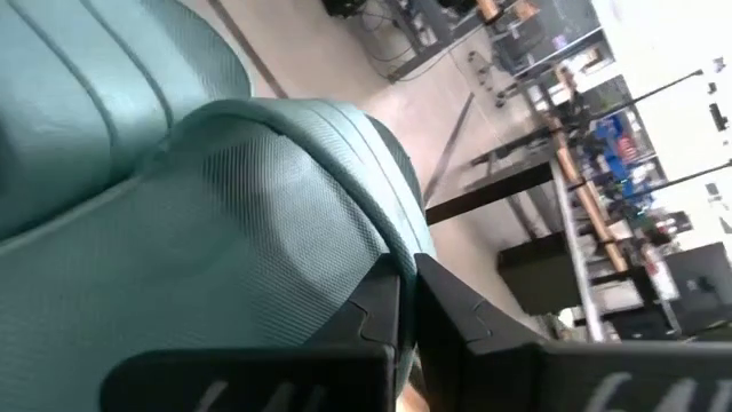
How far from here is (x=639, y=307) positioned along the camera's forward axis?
116.91 inches

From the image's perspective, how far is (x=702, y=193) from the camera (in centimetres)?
330.2

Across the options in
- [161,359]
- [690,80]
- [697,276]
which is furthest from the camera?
[690,80]

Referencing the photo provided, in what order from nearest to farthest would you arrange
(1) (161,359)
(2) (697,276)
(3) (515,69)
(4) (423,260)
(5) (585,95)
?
(1) (161,359) → (4) (423,260) → (2) (697,276) → (5) (585,95) → (3) (515,69)

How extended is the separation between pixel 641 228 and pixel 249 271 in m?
4.00

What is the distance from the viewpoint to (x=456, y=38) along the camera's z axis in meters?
2.57

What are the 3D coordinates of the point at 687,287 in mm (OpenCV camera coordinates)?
(2464, 634, 2864)

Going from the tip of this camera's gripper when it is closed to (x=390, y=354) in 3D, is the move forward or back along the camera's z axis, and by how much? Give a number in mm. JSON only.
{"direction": "back", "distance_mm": 72}

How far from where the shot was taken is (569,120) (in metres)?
3.26

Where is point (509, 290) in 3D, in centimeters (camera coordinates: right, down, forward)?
(121.4, 74.1, 328.5)

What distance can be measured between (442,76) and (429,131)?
1.03 meters

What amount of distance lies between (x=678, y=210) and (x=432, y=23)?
9.492 ft

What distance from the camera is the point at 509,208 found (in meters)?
3.75

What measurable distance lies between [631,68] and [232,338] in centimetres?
442.6

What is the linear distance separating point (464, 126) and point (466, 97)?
0.58 m

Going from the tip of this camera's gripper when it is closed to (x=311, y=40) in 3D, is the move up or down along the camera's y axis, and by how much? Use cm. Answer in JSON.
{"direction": "up", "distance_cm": 98.7}

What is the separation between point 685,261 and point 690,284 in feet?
0.58

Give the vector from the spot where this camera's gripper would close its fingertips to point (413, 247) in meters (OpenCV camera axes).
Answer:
(0.000, -0.007, -0.009)

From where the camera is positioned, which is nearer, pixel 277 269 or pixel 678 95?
pixel 277 269

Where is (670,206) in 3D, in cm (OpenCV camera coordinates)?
(278.9, -0.3, 343.0)

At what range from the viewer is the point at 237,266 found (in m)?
0.10

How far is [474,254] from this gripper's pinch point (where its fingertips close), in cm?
302.4

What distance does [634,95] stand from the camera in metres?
3.50

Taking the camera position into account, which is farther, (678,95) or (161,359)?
(678,95)

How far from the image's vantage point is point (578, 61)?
12.725 ft

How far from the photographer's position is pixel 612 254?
3.08 metres

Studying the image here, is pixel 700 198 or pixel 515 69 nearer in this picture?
pixel 700 198
